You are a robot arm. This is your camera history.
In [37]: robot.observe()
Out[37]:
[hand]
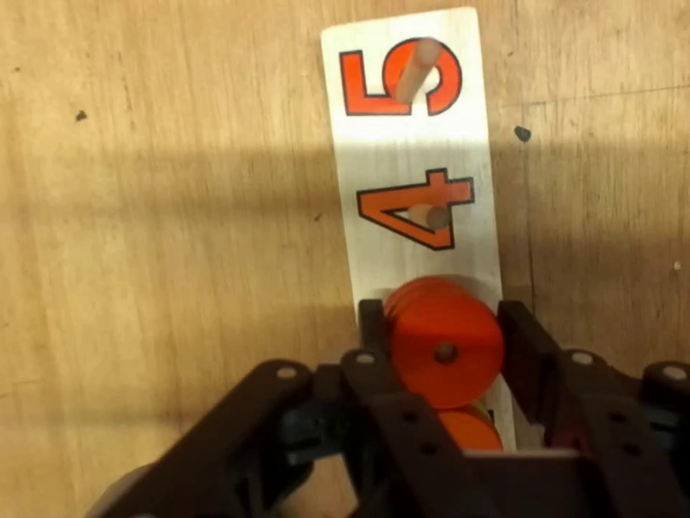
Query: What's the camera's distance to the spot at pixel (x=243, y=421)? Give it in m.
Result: 0.101
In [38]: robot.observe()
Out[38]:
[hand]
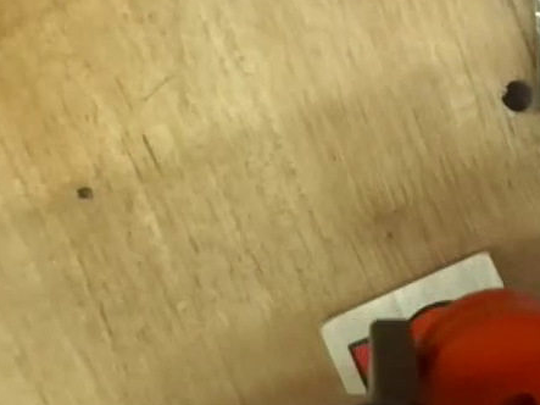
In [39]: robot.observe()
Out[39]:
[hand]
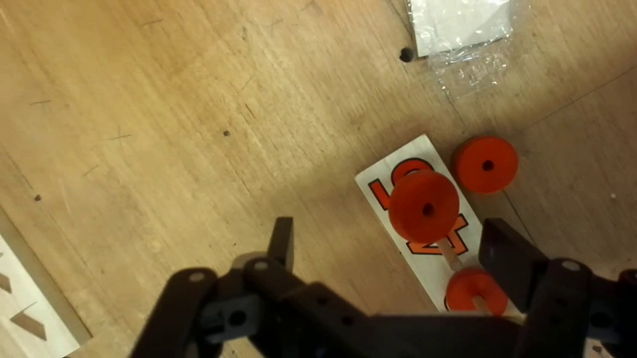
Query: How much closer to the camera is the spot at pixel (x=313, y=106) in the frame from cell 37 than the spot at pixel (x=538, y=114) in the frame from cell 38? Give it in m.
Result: 0.063
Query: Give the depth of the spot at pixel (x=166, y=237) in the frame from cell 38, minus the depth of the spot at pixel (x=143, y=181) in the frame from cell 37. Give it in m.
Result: 0.077
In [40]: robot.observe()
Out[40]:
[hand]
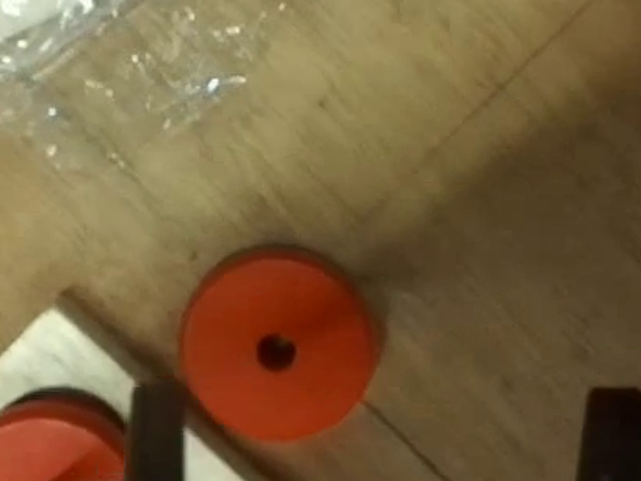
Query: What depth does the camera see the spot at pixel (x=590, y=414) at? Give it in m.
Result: 0.168
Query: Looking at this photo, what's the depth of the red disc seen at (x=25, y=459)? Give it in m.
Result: 0.209
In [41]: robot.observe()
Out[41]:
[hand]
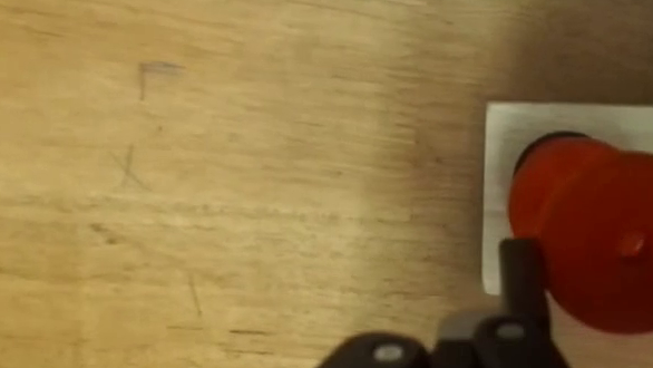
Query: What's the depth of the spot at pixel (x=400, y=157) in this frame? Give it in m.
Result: 0.232
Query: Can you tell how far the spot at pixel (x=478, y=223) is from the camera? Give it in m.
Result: 0.231
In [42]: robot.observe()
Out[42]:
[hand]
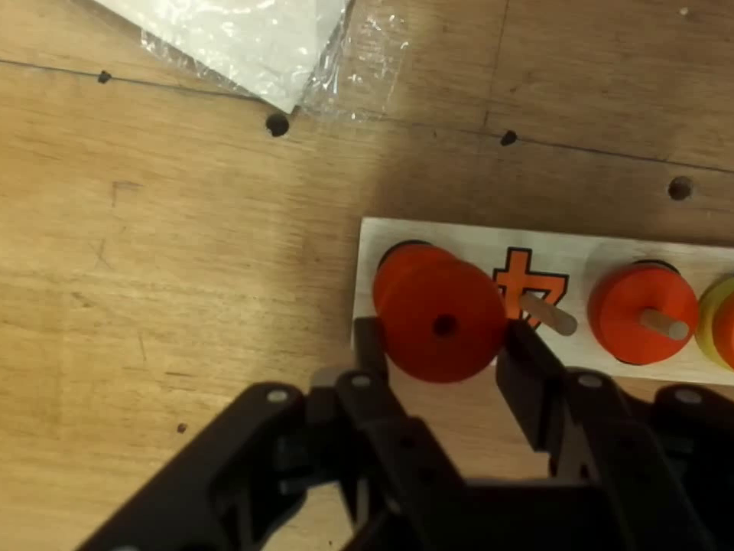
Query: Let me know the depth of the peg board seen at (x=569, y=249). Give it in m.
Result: 0.227
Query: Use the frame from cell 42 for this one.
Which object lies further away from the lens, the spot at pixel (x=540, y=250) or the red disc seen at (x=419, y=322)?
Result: spot at pixel (x=540, y=250)
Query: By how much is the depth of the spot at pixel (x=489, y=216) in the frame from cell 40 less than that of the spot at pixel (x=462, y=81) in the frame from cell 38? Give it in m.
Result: 0.039
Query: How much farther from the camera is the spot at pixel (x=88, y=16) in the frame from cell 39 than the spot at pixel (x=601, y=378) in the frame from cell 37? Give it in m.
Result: 0.141
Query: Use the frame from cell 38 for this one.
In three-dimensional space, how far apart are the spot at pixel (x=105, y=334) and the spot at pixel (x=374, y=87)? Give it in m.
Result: 0.111
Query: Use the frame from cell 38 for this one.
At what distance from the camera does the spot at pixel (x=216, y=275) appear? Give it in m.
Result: 0.273
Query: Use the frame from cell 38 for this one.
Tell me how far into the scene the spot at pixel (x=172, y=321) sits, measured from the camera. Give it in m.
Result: 0.275
